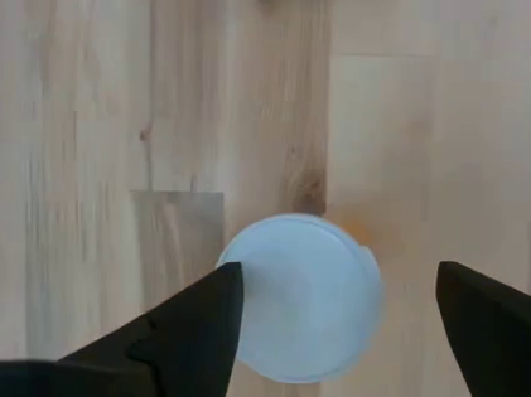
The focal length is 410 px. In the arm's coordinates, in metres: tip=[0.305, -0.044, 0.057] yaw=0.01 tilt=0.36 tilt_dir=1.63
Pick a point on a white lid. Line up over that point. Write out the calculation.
White lid: pixel (312, 274)
Going straight down, the gripper lands at: (340, 281)
Error right in the image ≈ -0.008 m
Error up in the image ≈ 0.002 m
Image right, in the arm's axes = (cos(yaw), sin(yaw)) = (cos(0.01), sin(0.01)) = (1.000, 0.010)
Image up, in the arm's axes = (-sin(yaw), cos(yaw)) = (-0.010, 1.000)
Move = error right × image right + error up × image up = -0.008 × (1.000, 0.010) + 0.002 × (-0.010, 1.000) = (-0.008, 0.002) m
New position = tip + move = (0.305, -0.044) + (-0.008, 0.002) = (0.297, -0.042) m
Distance to move = √((-0.008)² + 0.002²) = 0.008 m
Lined up before the move (within 0.02 m)? 0.008 < 0.02, so yes
